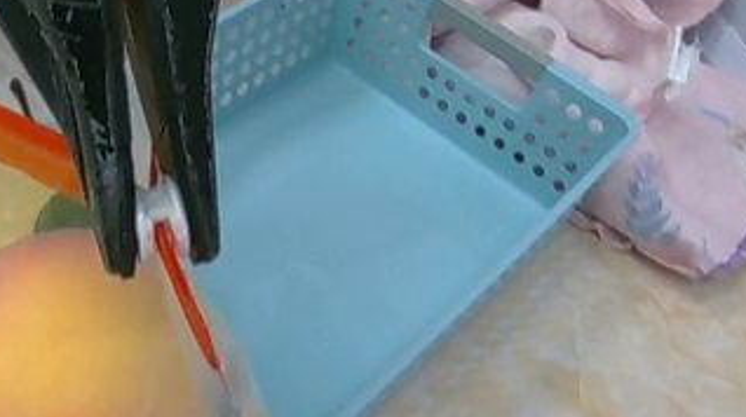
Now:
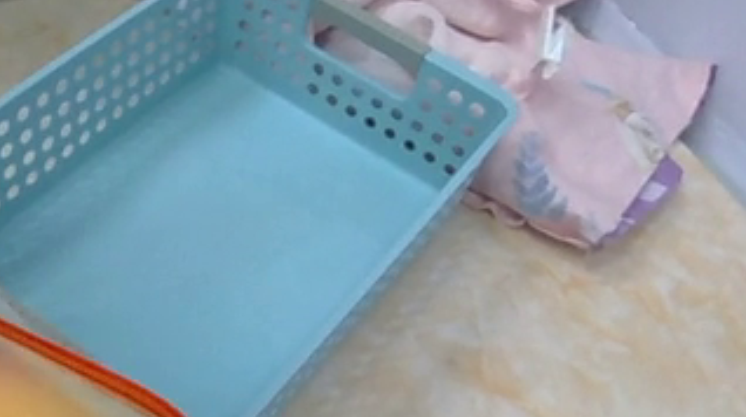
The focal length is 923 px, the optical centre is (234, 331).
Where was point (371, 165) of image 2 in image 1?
[478, 175]
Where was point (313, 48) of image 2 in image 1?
[428, 50]
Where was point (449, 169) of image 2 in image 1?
[559, 186]
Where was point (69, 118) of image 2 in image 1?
hidden
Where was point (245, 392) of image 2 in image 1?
[335, 391]
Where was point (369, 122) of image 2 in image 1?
[479, 131]
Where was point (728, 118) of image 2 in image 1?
out of view
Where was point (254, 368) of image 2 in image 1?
[346, 368]
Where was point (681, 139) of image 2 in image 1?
out of view
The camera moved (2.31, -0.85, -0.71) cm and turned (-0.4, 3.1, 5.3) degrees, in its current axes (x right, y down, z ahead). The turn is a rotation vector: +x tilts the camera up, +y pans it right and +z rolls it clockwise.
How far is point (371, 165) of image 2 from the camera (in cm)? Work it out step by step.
Same point in image 1: (478, 175)
Lens distortion: small
Without the rotation = (478, 175) rotated by (0.4, -3.1, -5.3) degrees = (410, 151)
Disparity in x = 410 - 371 = 39 px
Pixels from centre = 410 - 234 = 176 px
Depth = (focal length * move right - pixels from centre * move ahead) / disparity = (923 * 2.31 - 176 * (-0.71)) / 39 = (2132.13 - (-124.96)) / 39 = 2257.09 / 39 = 57.9 cm
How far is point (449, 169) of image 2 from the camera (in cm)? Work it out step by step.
Same point in image 1: (559, 186)
Lens distortion: small
Without the rotation = (559, 186) rotated by (0.4, -3.1, -5.3) degrees = (490, 155)
Disparity in x = 490 - 449 = 41 px
Pixels from centre = 490 - 234 = 256 px
Depth = (focal length * move right - pixels from centre * move ahead) / disparity = (923 * 2.31 - 256 * (-0.71)) / 41 = (2132.13 - (-181.76)) / 41 = 2313.89 / 41 = 56.4 cm
